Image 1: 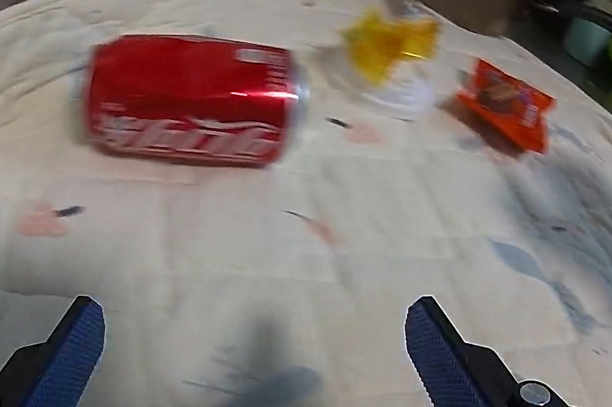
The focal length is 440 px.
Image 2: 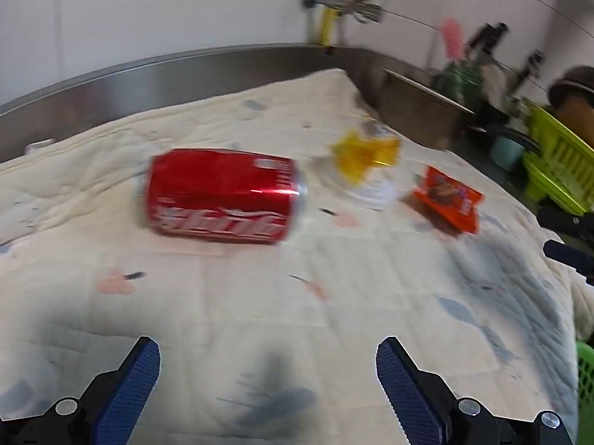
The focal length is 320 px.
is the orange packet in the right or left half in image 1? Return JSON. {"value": "right"}
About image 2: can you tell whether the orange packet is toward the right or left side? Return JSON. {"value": "right"}
